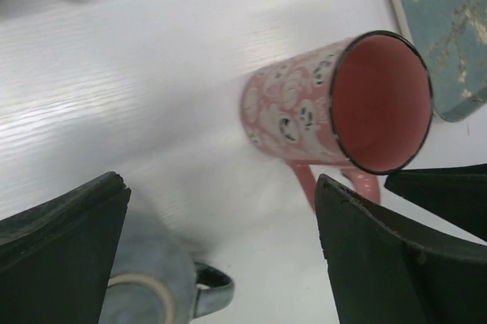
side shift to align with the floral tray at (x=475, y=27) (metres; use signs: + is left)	-0.300
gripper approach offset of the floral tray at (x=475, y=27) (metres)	0.288
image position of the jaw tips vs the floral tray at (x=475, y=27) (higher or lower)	lower
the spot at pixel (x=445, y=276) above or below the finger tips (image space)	below
